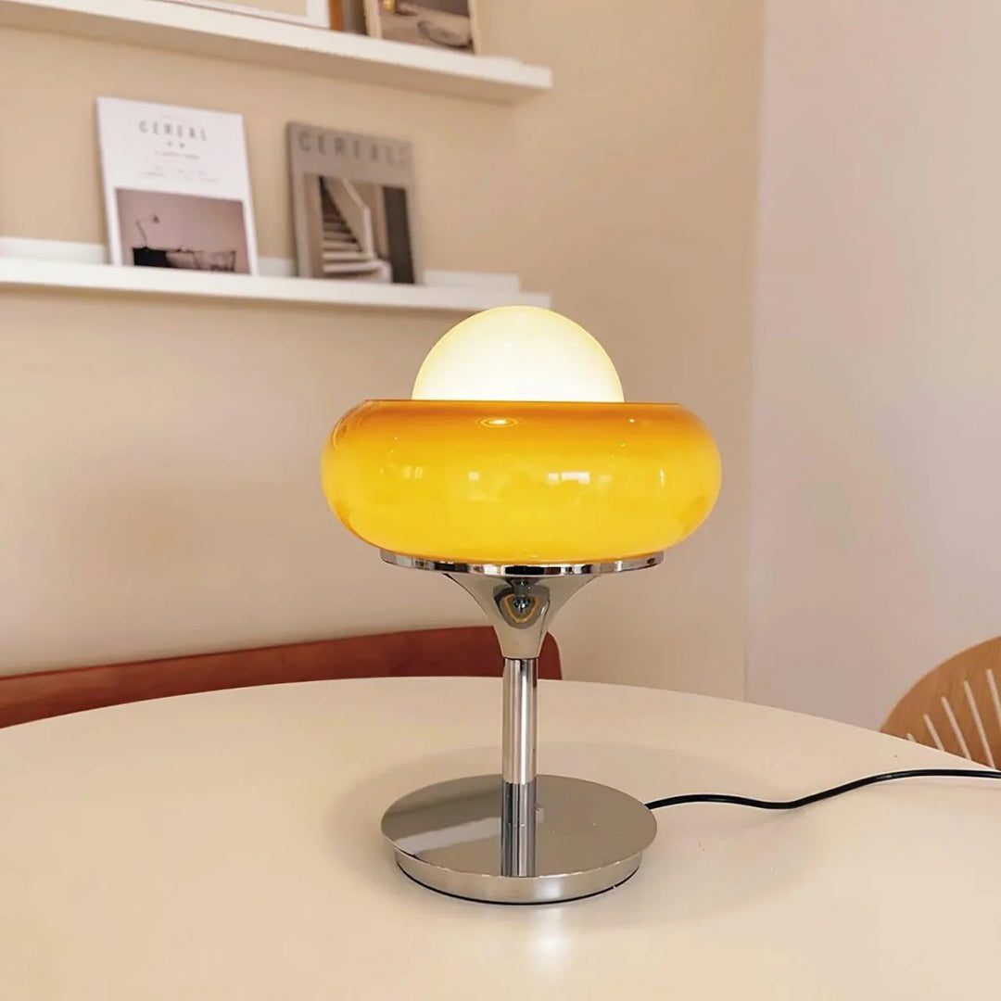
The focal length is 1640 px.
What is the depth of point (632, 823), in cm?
129.0
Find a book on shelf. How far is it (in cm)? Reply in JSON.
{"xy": [175, 187], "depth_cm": 204.6}
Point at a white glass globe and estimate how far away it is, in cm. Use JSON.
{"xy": [517, 361], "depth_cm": 125.8}
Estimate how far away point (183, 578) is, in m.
2.136
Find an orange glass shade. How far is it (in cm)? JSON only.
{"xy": [521, 477], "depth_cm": 117.4}
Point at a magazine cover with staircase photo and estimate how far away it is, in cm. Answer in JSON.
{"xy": [352, 205], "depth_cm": 221.1}
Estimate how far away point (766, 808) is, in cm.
137.7
